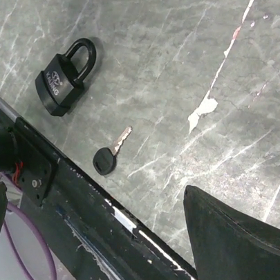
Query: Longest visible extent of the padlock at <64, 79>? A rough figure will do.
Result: 9 cm
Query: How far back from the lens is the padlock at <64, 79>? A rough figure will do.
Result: 33 cm
